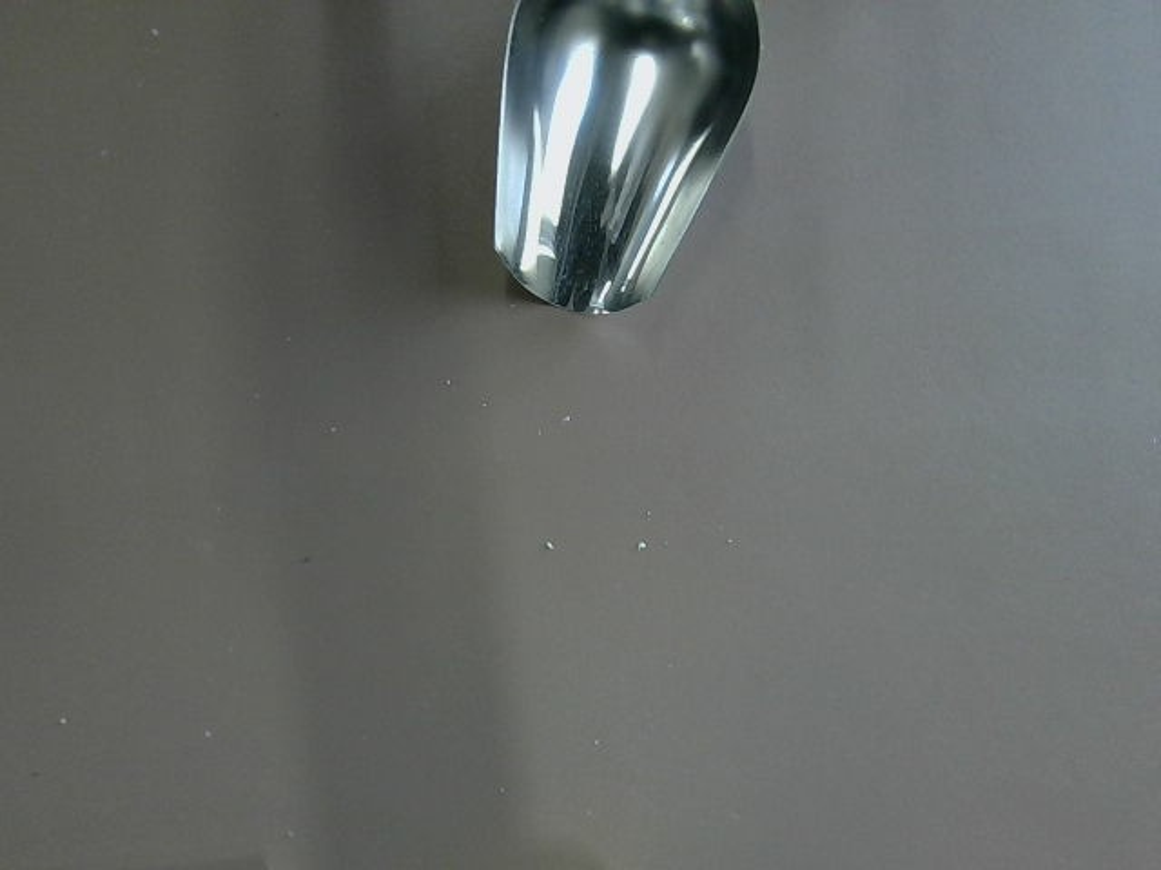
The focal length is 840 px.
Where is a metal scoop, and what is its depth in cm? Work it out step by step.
Pixel: (626, 91)
Edges: (499, 144), (719, 160)
Size in pixels = √((719 - 499)² + (160 - 144)²) = 221 px
Physical size ≈ 8.8 cm
Distance = focal length × physical size / size in pixels = 840 × 8.8 / 221 = 33.4 cm
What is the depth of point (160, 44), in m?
0.362
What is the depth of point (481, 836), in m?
0.361
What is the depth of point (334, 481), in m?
0.362
